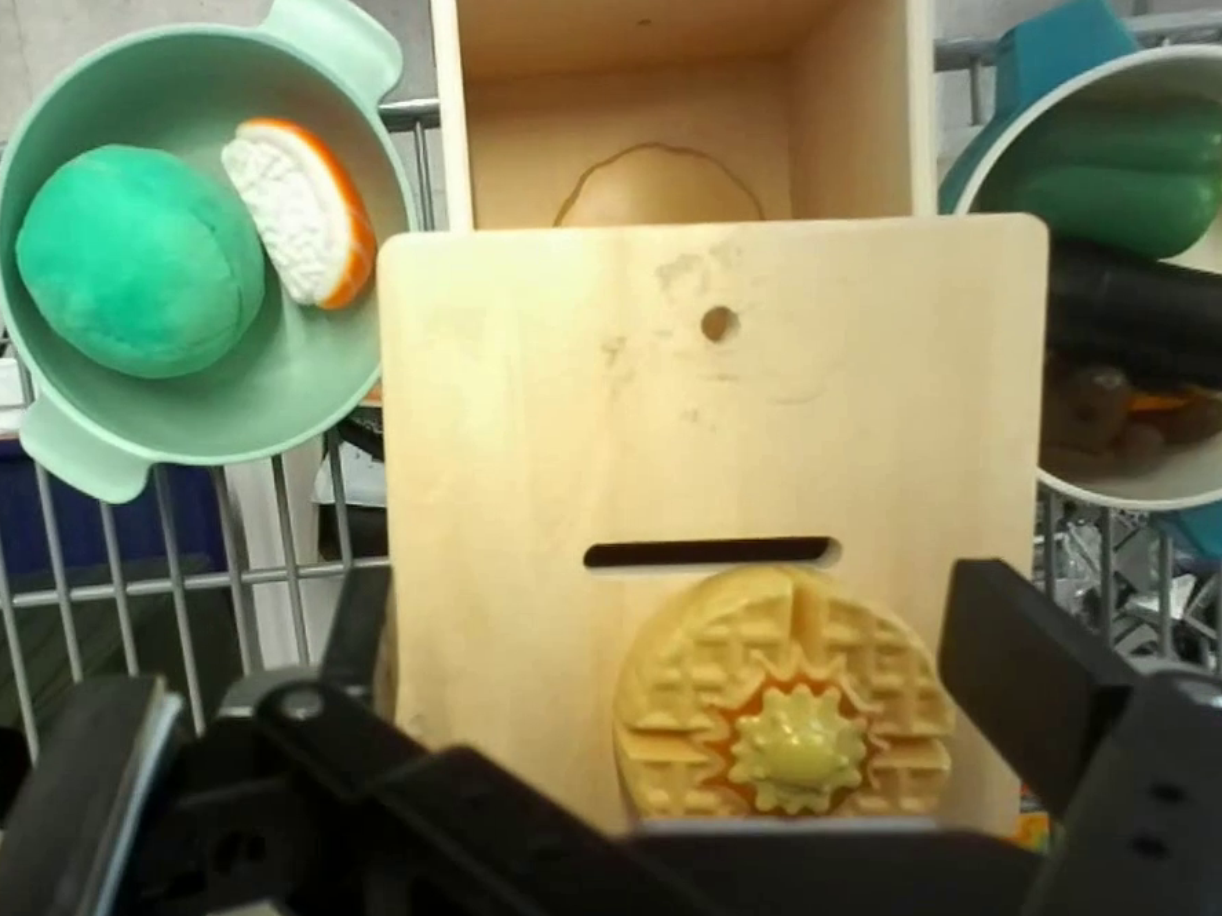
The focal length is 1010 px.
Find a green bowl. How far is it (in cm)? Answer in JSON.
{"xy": [288, 372], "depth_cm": 31.2}
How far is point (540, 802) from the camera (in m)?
0.091
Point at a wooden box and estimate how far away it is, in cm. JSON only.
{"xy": [522, 415], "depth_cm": 22.7}
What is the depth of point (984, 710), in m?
0.149
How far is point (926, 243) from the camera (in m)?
0.223
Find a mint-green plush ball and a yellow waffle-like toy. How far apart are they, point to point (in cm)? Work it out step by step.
Mint-green plush ball: pixel (143, 262), depth ~ 26.1 cm
Yellow waffle-like toy: pixel (688, 689), depth ~ 21.7 cm
Difference in the image plane ~ 16.7 cm
Depth difference = 26.1 - 21.7 = 4.4 cm
Total distance = sqrt(difference in the image plane**2 + depth difference**2) = sqrt(16.7**2 + 4.4**2) = 17.3 cm
